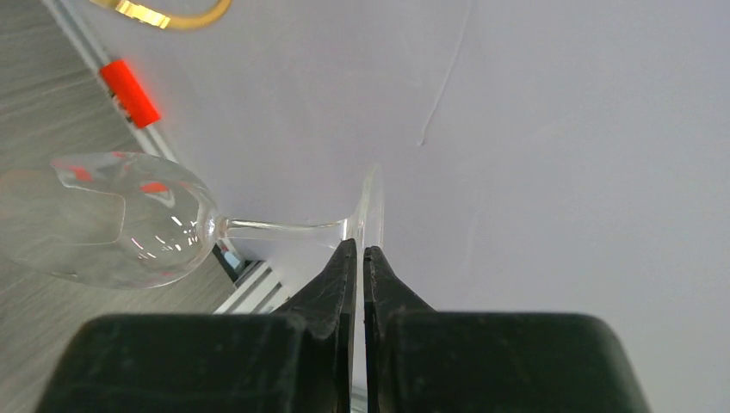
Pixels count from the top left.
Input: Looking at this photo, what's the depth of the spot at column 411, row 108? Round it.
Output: 28 cm
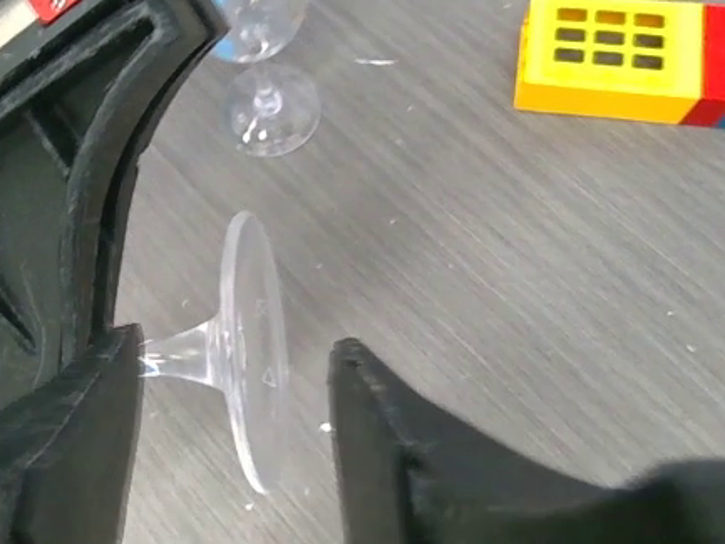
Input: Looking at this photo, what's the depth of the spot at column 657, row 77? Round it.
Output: 45 cm
